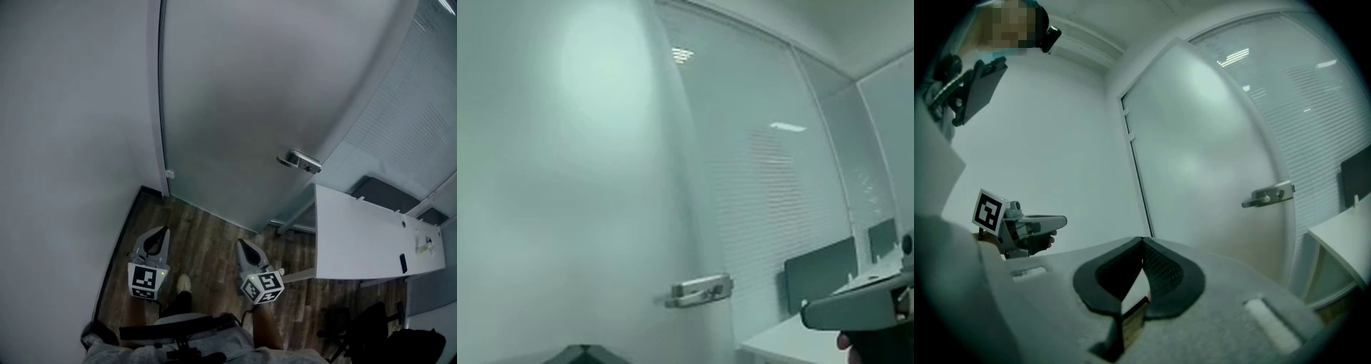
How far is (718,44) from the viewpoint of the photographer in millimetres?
1335

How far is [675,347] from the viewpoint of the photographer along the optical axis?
73.9 cm

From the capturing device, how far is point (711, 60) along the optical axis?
1.25 m

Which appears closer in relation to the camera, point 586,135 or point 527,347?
point 527,347

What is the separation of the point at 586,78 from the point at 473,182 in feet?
1.67

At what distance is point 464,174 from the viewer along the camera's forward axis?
0.52 m

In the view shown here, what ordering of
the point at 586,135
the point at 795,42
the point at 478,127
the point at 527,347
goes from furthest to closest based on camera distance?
the point at 795,42 > the point at 586,135 > the point at 478,127 > the point at 527,347

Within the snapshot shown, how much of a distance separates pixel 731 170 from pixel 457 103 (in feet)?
3.22

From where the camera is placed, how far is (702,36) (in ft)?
4.22

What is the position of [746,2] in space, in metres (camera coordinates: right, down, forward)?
(0.478, -1.193, 1.718)

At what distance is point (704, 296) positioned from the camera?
2.248 ft

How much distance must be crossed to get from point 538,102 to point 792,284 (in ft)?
3.77

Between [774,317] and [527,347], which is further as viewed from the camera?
[774,317]

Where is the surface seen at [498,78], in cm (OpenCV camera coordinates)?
(-54.1, -34.6, 64.9)

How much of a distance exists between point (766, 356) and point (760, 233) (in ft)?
1.52

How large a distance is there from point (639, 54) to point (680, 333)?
1007mm

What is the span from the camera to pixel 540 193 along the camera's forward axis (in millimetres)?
632

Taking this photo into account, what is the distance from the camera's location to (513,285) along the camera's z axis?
0.52m

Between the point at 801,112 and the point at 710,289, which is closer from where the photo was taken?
the point at 710,289

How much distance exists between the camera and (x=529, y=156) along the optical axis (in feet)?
2.11

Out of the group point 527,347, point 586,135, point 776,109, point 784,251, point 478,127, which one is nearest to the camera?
point 527,347

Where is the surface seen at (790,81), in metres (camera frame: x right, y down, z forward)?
(0.654, -0.603, 1.647)

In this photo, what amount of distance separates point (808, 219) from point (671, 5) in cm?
122.1
